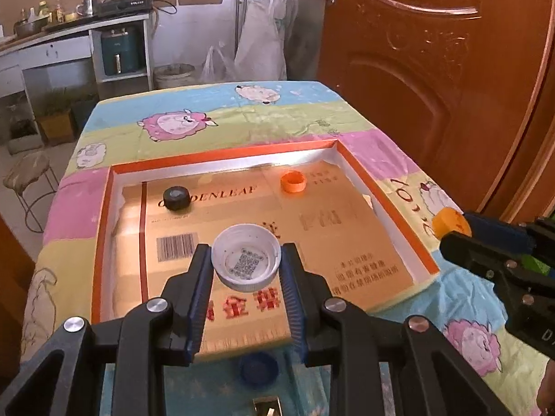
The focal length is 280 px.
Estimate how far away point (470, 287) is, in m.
0.22
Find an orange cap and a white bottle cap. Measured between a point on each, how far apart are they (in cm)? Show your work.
Orange cap: pixel (448, 219), depth: about 13.9 cm
White bottle cap: pixel (246, 252), depth: about 12.0 cm
Offset in the image plane: about 12.5 cm
Depth offset = 13.9 - 12.0 = 1.9 cm
Straight-line distance = sqrt(offset in the image plane^2 + depth offset^2) = sqrt(12.5^2 + 1.9^2) = 12.6 cm
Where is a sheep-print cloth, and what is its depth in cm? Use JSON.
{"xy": [208, 404], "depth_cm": 15.2}
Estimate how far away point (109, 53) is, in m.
1.41
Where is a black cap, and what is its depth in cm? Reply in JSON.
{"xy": [177, 199], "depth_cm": 29.4}
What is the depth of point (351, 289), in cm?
23.0
